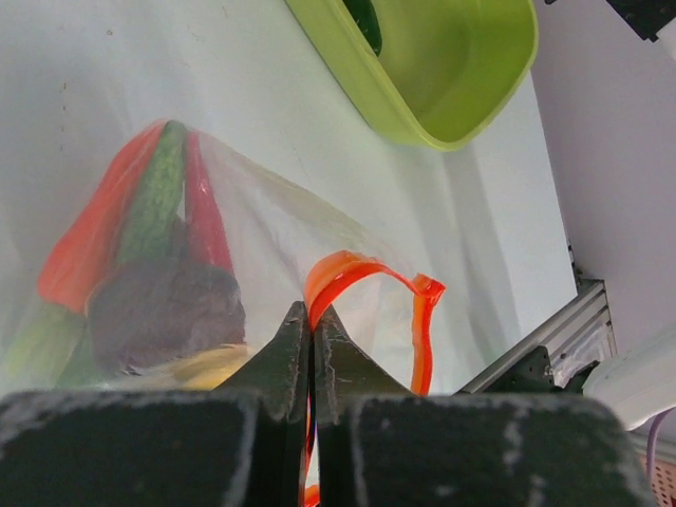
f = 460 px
Which way, and how far, should the hand shift sideways to be centered on the orange carrot at (x=80, y=258)? Report lengths in cm.
17.3 centimeters to the left to line up with the orange carrot at (x=80, y=258).
If the gripper moves 23 centimeters in the direction it points, is it still short of the orange carrot at (x=80, y=258), or not?
no
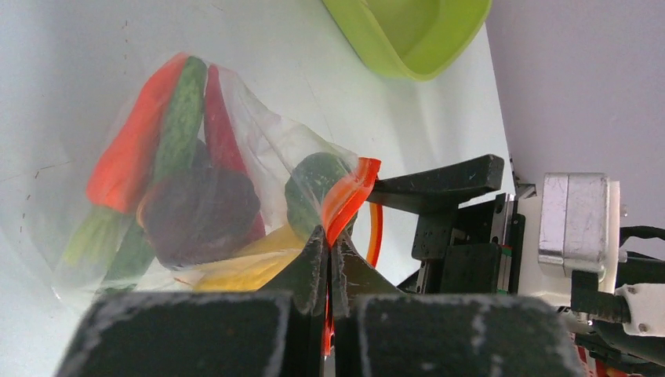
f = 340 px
Which way, and how far, should the hand shift sideways to be centered on the green cucumber at (x=176, y=149)? Report lengths in cm.
15.9 centimeters to the left to line up with the green cucumber at (x=176, y=149).
If the gripper moves 8 centimeters in the direction it points, is it still short of the orange carrot at (x=118, y=180), or not?
yes
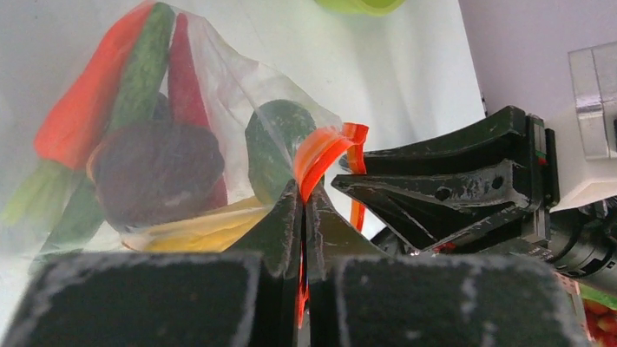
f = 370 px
Which way, and how far, should the hand shift sideways to be centered on the orange carrot at (x=73, y=126)? Report lengths in cm.
20.0 centimeters to the left to line up with the orange carrot at (x=73, y=126).
If the gripper moves 30 centimeters in the direction it points, is it still short of the orange carrot at (x=73, y=126), or not?
no
